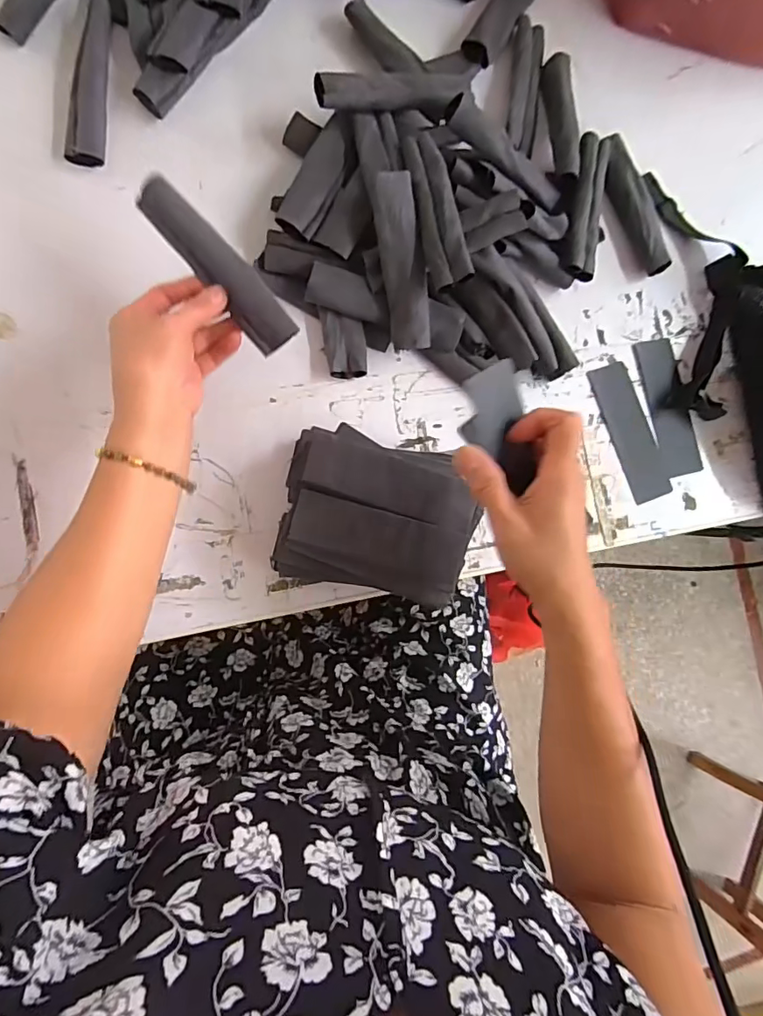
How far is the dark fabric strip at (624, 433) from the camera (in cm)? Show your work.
Edge pixels: (603, 366), (655, 499)
Physical span ≈ 15.1 cm
Span in pixels = √((655 − 603)² + (499 − 366)²) = 143 px
Focal length ≈ 510 px
Distance = focal length × physical span ÷ span in pixels = 510 × 15.1 ÷ 143 = 53.9 cm
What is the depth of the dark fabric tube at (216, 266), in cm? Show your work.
Edge pixels: (146, 180), (285, 344)
Physical span ≈ 17.2 cm
Span in pixels = √((285 − 146)² + (344 − 180)²) = 215 px
Distance = focal length × physical span ÷ span in pixels = 510 × 17.2 ÷ 215 = 40.8 cm
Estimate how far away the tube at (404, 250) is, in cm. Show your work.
Edge pixels: (389, 171), (414, 349)
Physical span ≈ 16.4 cm
Span in pixels = √((414 − 389)² + (349 − 171)²) = 180 px
Distance = focal length × physical span ÷ span in pixels = 510 × 16.4 ÷ 180 = 46.5 cm
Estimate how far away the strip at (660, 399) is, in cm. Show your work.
Edge pixels: (650, 341), (686, 475)
Physical span ≈ 14.9 cm
Span in pixels = √((686 − 650)² + (475 − 341)²) = 139 px
Distance = focal length × physical span ÷ span in pixels = 510 × 14.9 ÷ 139 = 54.7 cm
